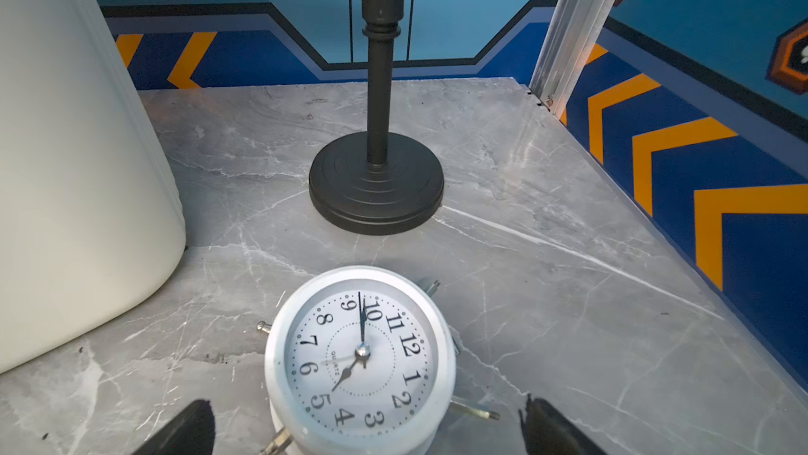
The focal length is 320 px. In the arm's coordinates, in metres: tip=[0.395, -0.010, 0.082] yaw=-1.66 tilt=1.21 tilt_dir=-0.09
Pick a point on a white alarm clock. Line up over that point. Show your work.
White alarm clock: pixel (361, 354)
Spot straight below the gripper: (365, 438)
Error right in the picture ~ -0.002 m
Error up in the picture ~ 0.031 m
Picture right, in the arm's axes = (cos(yaw), sin(yaw)) = (cos(-1.66), sin(-1.66)) = (-0.089, -0.996)
Picture up, in the arm's axes = (-sin(yaw), cos(yaw)) = (0.996, -0.089)
Move = error right * picture right + error up * picture up = -0.002 * (-0.089, -0.996) + 0.031 * (0.996, -0.089) = (0.031, -0.001) m
New position = tip + move = (0.395, -0.010) + (0.031, -0.001) = (0.426, -0.011) m
Length of the move = sqrt(0.031**2 + (-0.001)**2) = 0.031 m
Lined up before moving (within 0.02 m)? 0.031 >= 0.02, so no
